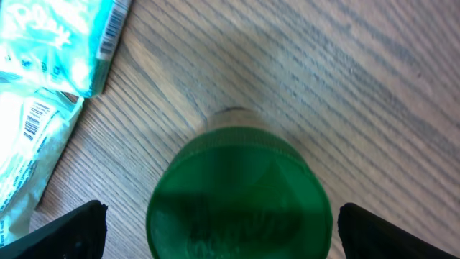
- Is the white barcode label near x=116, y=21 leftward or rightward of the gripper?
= left
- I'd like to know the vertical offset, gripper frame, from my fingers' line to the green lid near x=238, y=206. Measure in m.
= up by 0.015
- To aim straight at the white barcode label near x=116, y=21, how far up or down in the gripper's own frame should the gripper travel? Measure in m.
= up by 0.072
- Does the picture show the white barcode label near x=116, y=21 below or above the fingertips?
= above
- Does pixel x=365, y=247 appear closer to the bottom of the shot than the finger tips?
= yes
